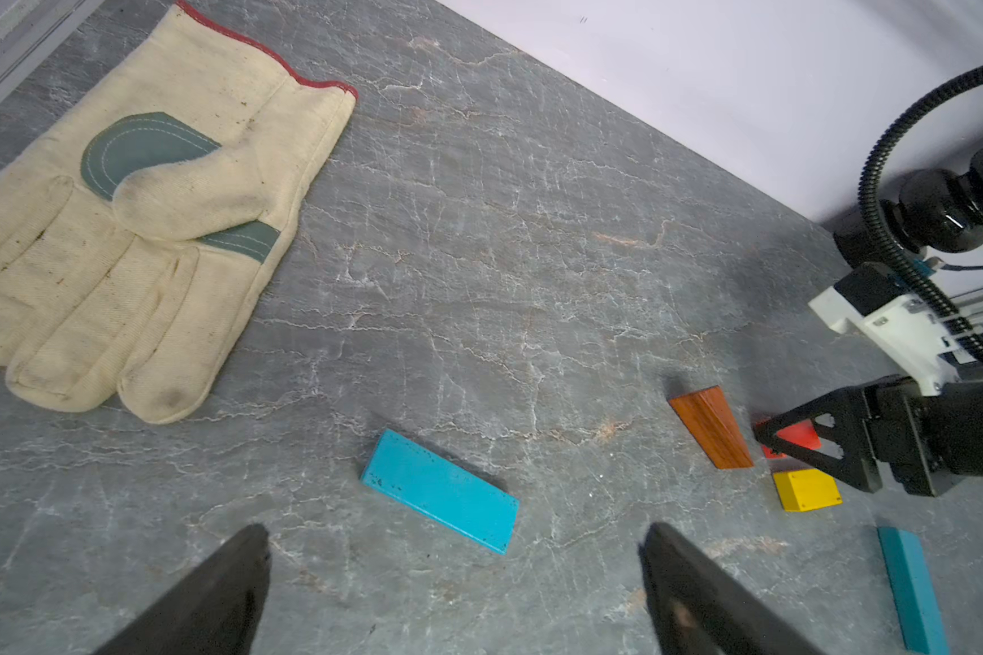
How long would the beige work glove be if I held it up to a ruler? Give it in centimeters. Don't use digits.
Twenty-five centimetres
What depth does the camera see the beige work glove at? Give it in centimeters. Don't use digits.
Twenty centimetres
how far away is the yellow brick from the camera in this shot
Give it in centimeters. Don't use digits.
Thirty-two centimetres
